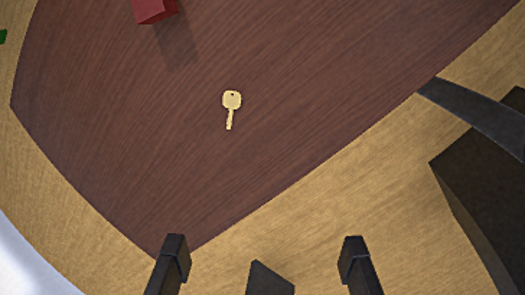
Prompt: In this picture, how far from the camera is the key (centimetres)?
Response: 33.9 cm.

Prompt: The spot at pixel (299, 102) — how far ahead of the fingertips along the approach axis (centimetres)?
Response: 24.1 cm.

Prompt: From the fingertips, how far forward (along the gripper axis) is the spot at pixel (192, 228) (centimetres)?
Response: 26.9 cm.

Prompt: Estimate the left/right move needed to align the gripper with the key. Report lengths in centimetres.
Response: 4.9 cm left.

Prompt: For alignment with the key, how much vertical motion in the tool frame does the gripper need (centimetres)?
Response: 2.0 cm up.

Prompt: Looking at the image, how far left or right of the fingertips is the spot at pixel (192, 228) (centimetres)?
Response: 15.0 cm left.

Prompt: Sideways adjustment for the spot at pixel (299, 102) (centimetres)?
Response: 4.5 cm right.

